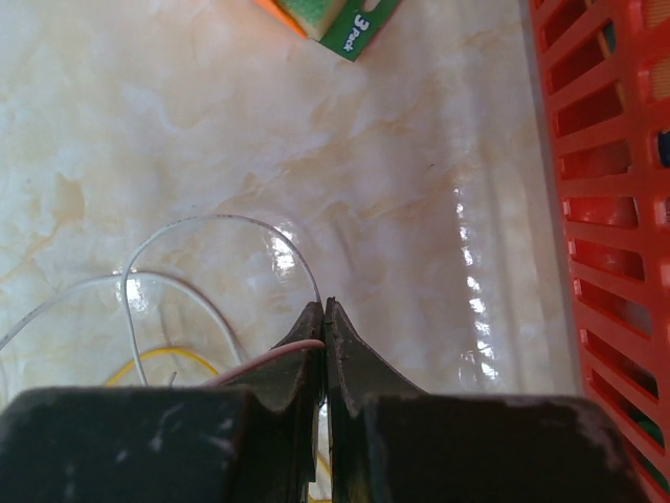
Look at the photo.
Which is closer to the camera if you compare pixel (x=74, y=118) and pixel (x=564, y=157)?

Pixel (x=564, y=157) is closest.

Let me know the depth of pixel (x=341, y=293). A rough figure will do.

That's 7 inches.

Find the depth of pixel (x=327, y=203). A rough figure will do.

The depth is 7 inches.

